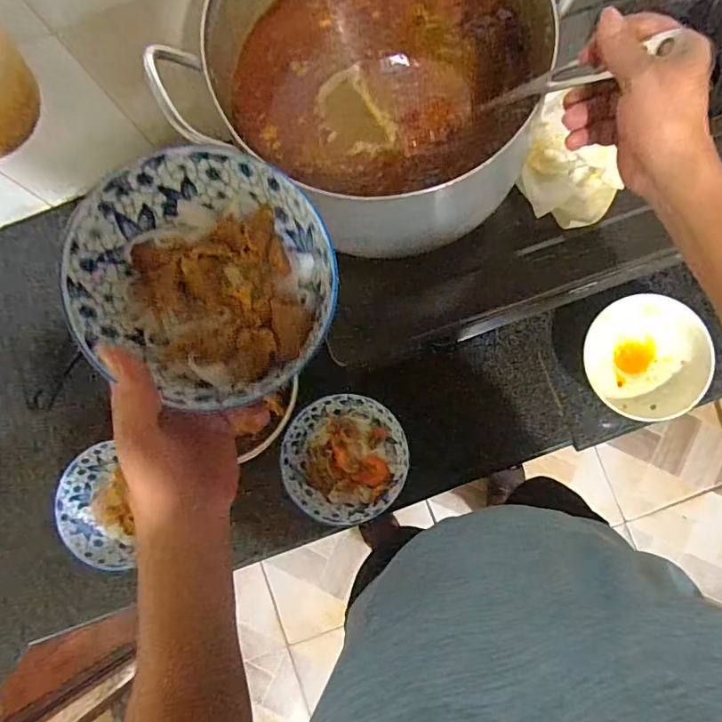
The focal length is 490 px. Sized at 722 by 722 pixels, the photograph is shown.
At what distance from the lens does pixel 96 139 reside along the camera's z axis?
2.647 ft

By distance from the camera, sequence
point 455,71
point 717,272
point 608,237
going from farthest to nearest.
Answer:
point 608,237 > point 455,71 > point 717,272

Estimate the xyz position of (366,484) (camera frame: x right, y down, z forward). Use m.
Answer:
(0.010, 0.169, 0.657)

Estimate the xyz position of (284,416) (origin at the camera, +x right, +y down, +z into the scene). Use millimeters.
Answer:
(-100, 79, 677)

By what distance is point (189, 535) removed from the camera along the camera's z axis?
0.345 metres

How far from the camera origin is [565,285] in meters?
0.644

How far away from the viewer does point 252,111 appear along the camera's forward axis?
0.573m

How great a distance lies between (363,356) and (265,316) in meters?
0.313

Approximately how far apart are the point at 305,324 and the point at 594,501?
117.7 cm

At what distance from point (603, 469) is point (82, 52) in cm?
129.9

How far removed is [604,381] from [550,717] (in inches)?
21.72

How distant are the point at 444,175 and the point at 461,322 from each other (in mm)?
207

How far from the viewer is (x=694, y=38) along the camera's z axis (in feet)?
1.105

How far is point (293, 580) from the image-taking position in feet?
4.469

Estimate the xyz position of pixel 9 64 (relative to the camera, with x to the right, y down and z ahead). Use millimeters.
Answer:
(-260, -219, 422)

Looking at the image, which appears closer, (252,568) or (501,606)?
(501,606)

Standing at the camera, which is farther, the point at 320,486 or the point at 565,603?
the point at 320,486

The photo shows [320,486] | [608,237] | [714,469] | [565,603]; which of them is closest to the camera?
[565,603]

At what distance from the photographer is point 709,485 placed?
3.995ft

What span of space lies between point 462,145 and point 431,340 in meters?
0.242

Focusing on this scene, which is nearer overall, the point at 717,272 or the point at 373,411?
the point at 717,272

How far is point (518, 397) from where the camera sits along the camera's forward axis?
0.686m

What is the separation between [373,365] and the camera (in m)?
0.669
